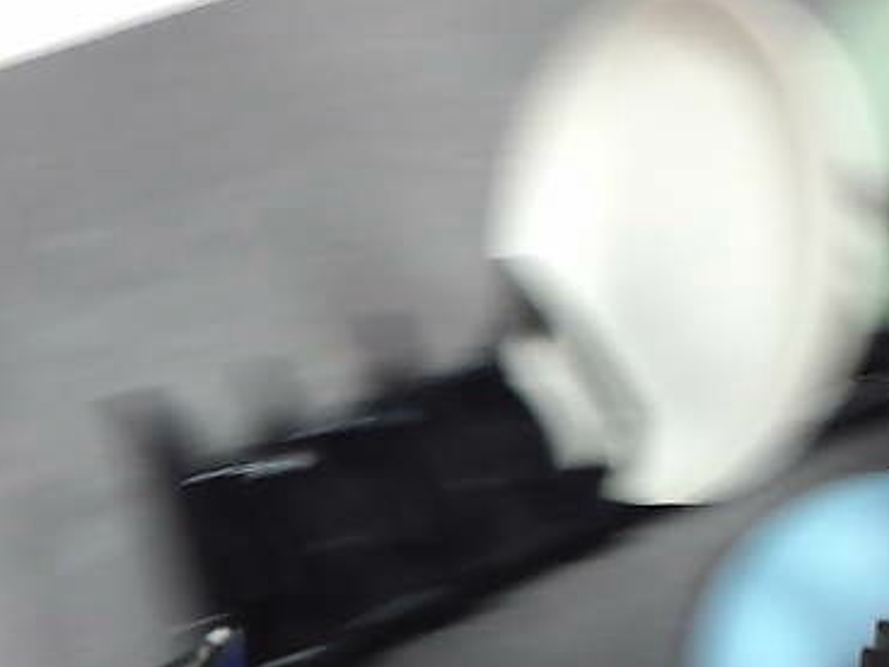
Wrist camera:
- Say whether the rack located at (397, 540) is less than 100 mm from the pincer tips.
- no
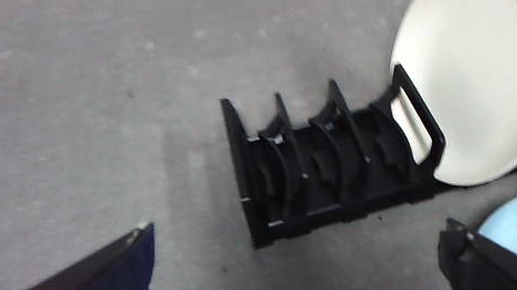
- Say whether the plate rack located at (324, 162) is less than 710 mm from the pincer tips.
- yes
